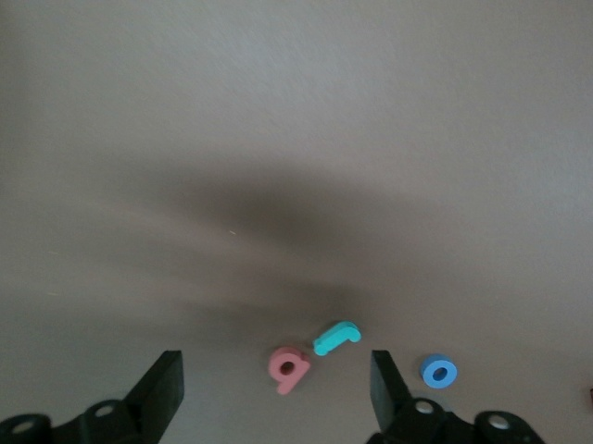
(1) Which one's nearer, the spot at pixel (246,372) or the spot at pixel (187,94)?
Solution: the spot at pixel (187,94)
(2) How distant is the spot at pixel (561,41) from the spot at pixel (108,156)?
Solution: 27.6 cm
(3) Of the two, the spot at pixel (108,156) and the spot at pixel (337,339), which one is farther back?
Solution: the spot at pixel (337,339)
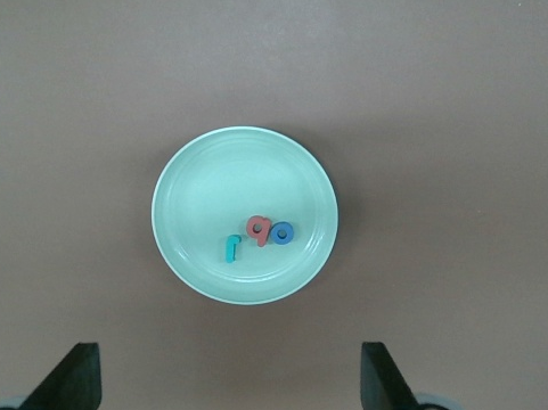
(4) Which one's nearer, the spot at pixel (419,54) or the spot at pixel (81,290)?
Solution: the spot at pixel (419,54)
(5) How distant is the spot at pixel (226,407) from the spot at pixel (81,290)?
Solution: 23.0 cm
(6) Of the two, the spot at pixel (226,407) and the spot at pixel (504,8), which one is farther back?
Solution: the spot at pixel (226,407)
